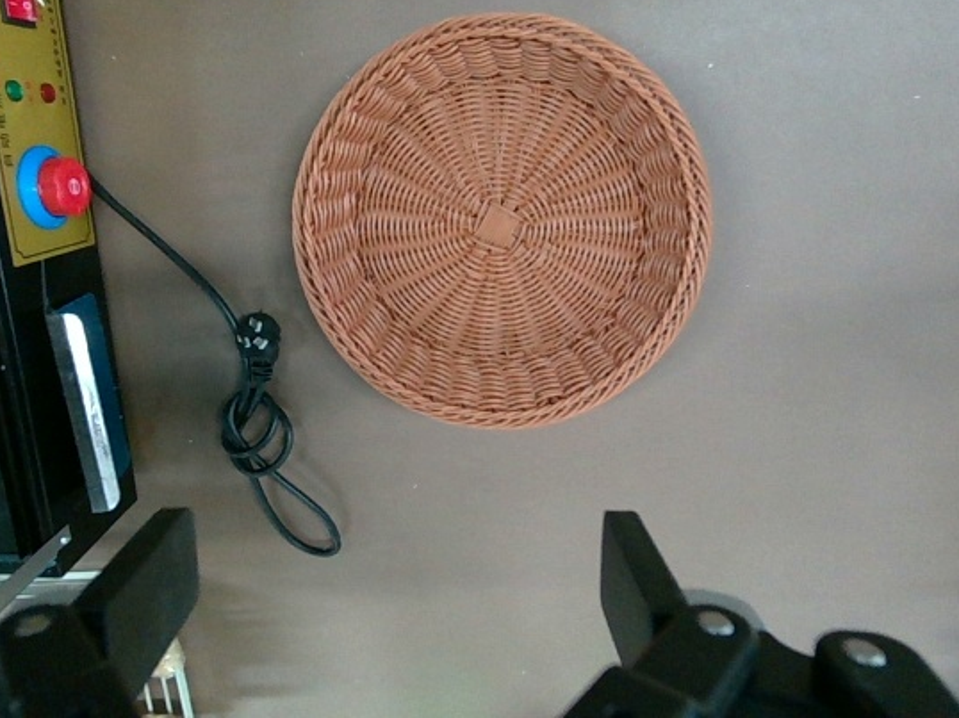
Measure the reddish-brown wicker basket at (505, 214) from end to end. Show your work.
Real span ≈ 28.9 cm
Edges: (295, 220), (710, 220)
Span in the image = 710 - 295 = 415 px
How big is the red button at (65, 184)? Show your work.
Real span ≈ 3.9 cm
Edges: (65, 157), (65, 214)
Span in the image = 214 - 157 = 57 px
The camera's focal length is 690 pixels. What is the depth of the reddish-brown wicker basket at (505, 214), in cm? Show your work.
Depth = focal length · real span / span in the image = 690 · 28.9 / 415 = 48.1 cm
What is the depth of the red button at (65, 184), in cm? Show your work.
Depth = focal length · real span / span in the image = 690 · 3.9 / 57 = 47.2 cm
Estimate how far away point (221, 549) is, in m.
0.62
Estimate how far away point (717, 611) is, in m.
0.10
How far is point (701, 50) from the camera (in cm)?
49.8
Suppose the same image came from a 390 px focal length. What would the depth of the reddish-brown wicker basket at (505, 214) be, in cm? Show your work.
Depth = focal length · real span / span in the image = 390 · 28.9 / 415 = 27.2 cm
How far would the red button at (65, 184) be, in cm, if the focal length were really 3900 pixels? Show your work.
Depth = focal length · real span / span in the image = 3900 · 3.9 / 57 = 266.8 cm
